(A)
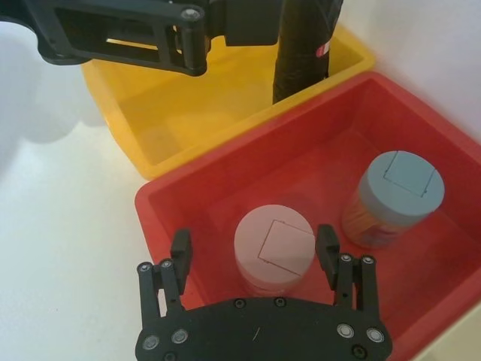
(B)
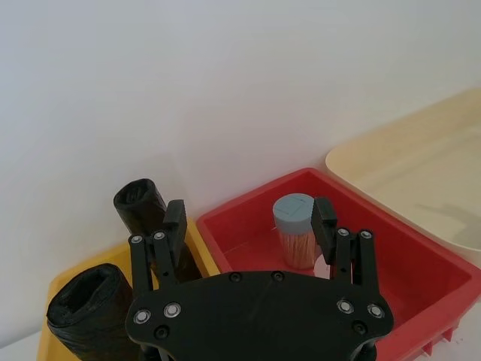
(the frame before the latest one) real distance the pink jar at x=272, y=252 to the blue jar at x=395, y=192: 88 millimetres
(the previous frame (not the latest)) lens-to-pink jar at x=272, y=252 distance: 173 millimetres
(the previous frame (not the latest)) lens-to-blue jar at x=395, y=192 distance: 188 millimetres
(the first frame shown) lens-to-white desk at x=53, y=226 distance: 279 millimetres
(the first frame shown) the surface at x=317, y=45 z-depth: 236 millimetres
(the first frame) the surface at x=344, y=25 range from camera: 297 millimetres
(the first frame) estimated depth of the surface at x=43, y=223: 280 millimetres
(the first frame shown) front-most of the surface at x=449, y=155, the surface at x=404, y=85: the surface at x=449, y=155
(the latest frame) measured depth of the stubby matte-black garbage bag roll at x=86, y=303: 177 millimetres
